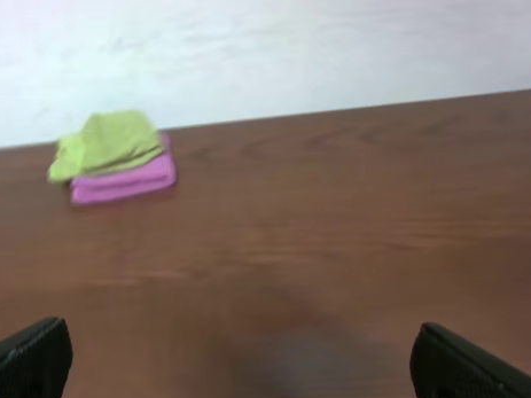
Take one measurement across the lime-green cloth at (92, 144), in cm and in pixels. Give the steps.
Physical size ~ 16.0 cm
Endpoints: (57, 151), (157, 133)
Apparent size = sqrt((157 - 57)**2 + (151 - 133)**2) = 102 px
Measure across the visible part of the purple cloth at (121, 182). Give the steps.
Physical size ~ 15.0 cm
Endpoints: (81, 203), (171, 157)
Apparent size = sqrt((171 - 81)**2 + (203 - 157)**2) = 101 px
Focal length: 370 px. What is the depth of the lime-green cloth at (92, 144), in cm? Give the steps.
Distance = focal length * physical size / apparent size = 370 * 16.0 / 102 = 58.0 cm
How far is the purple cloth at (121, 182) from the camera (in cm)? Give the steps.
Distance = focal length * physical size / apparent size = 370 * 15.0 / 101 = 55.0 cm
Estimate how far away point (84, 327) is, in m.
0.409
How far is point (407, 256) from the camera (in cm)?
44.3
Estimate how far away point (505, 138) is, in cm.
60.5
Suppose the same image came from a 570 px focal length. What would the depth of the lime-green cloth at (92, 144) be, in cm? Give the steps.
Distance = focal length * physical size / apparent size = 570 * 16.0 / 102 = 89.4 cm
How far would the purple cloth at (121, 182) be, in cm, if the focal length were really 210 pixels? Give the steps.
Distance = focal length * physical size / apparent size = 210 * 15.0 / 101 = 31.2 cm
